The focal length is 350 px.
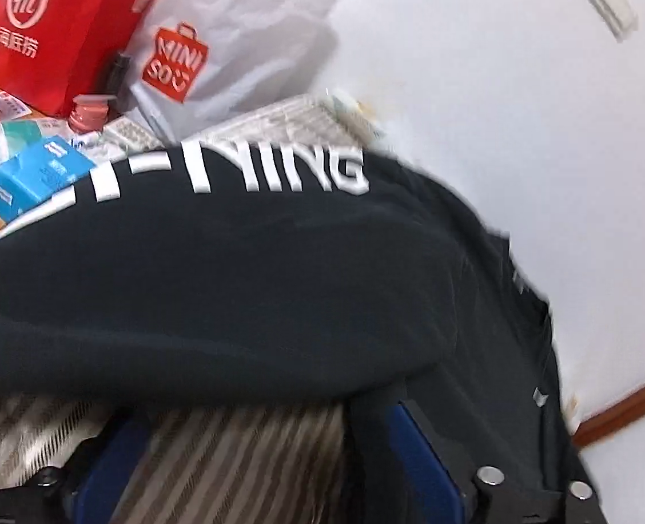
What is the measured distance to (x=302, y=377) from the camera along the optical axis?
12.4 cm

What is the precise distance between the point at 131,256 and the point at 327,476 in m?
0.117

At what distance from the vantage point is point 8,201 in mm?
204

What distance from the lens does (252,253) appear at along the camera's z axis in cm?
15.2

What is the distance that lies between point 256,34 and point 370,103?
18.8 centimetres

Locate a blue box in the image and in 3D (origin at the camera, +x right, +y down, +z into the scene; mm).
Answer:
(38, 178), at (-231, -81, 216)

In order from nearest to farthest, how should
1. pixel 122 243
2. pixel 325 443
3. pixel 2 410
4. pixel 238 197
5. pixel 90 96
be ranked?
pixel 2 410 < pixel 122 243 < pixel 325 443 < pixel 238 197 < pixel 90 96

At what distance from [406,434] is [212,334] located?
0.070 m

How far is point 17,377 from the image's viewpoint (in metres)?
0.057

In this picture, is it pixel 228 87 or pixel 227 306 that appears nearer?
pixel 227 306

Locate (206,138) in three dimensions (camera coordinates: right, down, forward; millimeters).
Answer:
(-73, -83, 211)

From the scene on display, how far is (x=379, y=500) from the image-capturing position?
0.104 meters

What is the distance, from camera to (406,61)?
0.423 m

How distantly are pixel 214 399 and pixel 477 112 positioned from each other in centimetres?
49.5

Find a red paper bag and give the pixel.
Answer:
[76,9]

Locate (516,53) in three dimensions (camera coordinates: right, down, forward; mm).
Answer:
(283, -299, 375)

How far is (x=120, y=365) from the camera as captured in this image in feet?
0.252

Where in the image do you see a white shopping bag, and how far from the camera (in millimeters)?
[230,43], 338 millimeters

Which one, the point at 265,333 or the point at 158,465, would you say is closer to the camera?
the point at 158,465

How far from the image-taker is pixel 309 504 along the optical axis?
0.365 ft
